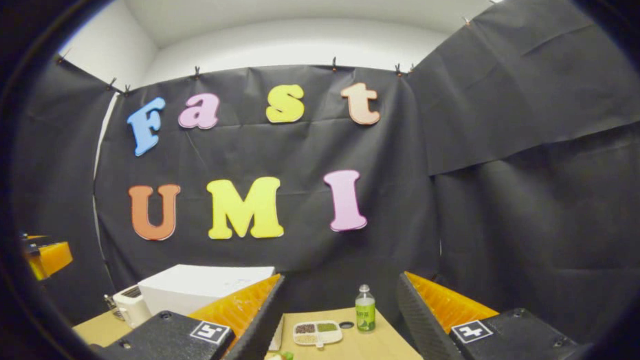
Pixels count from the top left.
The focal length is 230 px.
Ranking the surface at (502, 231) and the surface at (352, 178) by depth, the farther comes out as the surface at (352, 178).
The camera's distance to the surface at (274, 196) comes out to 96.9 cm.
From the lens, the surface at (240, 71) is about 105.9 cm away.
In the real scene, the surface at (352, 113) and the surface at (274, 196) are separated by 59.7 cm, point to point.
